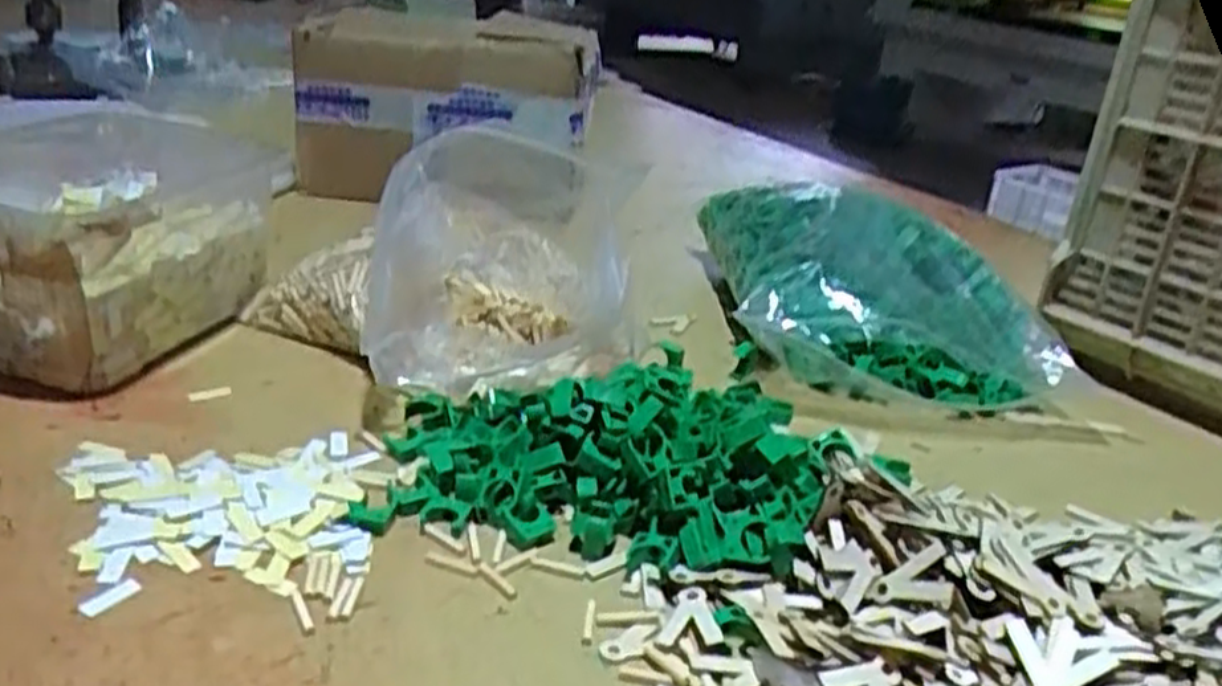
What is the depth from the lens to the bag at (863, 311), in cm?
84.7
